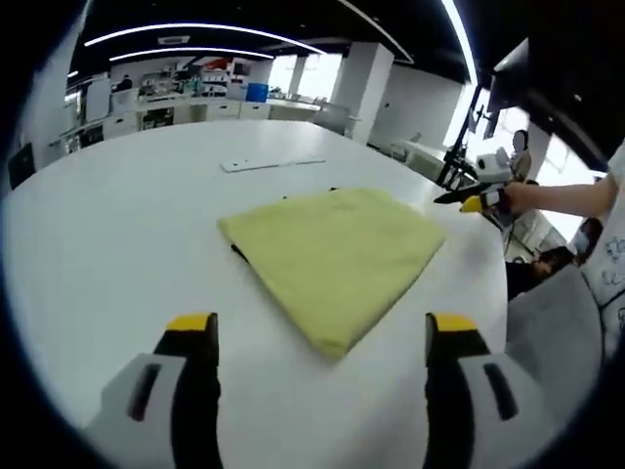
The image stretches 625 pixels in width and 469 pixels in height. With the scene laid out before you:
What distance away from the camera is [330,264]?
24.2 cm

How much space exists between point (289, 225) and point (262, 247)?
5.9 cm

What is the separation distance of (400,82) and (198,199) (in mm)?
5580

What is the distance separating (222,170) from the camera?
1.252 ft

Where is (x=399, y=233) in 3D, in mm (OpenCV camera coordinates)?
(137, 5, 339)

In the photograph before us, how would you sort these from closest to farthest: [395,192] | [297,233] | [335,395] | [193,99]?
[335,395], [297,233], [395,192], [193,99]

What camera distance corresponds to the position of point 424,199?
0.53 meters

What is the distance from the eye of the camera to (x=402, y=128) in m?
4.35

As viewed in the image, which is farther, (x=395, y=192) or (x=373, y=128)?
(x=373, y=128)

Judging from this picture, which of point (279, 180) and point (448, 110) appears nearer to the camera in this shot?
point (279, 180)

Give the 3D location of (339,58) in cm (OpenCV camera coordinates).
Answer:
(50.9, -470.5, 416.9)

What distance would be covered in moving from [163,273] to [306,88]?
6530mm

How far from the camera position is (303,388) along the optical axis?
12.7 centimetres

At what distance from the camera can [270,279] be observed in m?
0.20

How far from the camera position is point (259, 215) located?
0.28 m

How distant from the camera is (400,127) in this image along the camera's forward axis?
14.347 feet

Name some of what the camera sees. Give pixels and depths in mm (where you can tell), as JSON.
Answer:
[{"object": "white desk", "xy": [107, 244]}, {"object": "folded yellow garment", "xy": [337, 254], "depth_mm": 259}]

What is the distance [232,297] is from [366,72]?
4714mm
